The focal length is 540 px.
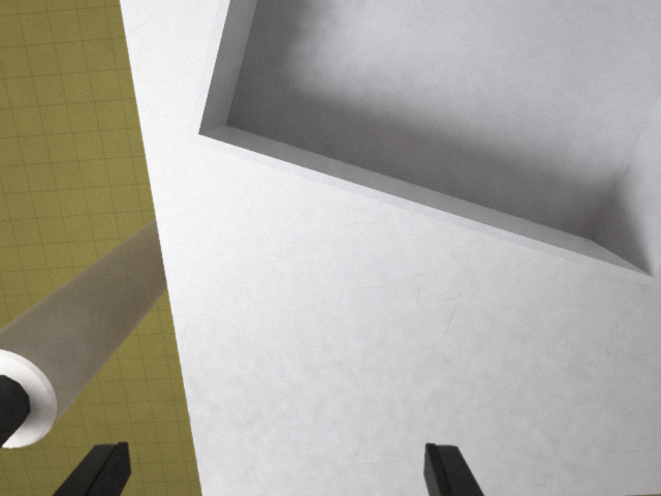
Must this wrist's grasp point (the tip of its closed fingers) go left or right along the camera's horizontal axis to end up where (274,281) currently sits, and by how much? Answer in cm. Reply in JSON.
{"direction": "left", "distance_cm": 3.2}

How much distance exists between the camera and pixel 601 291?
1.352 ft

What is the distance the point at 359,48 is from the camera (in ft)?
1.184

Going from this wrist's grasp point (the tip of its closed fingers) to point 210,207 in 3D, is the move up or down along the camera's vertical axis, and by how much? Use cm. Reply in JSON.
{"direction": "up", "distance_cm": 7.5}

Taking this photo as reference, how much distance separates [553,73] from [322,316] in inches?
9.38

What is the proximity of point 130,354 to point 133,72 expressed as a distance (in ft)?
2.799

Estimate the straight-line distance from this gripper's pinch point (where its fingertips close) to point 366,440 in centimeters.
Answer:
35.8

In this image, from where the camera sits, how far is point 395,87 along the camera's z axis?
368 millimetres

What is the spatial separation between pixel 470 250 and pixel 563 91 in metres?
0.126

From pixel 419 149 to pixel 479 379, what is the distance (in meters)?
0.193

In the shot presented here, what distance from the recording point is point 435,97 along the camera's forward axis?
1.212 feet

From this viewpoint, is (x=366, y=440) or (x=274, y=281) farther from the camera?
(x=366, y=440)

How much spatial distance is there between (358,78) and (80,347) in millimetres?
333

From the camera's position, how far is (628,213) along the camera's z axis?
1.192 ft

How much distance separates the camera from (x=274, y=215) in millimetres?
397

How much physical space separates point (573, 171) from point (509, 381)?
6.79 inches

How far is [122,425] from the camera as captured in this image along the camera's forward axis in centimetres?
114.8

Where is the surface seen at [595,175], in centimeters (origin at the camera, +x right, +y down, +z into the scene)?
(18.8, -5.2, 38.4)

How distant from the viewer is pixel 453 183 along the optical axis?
386 millimetres

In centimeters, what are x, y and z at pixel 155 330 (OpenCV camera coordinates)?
(-35.6, 16.7, 108.4)

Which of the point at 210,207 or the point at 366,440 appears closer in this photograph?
the point at 210,207

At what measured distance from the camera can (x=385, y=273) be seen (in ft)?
1.343

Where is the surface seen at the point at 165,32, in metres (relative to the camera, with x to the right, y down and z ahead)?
(-0.112, -0.146, 0.362)
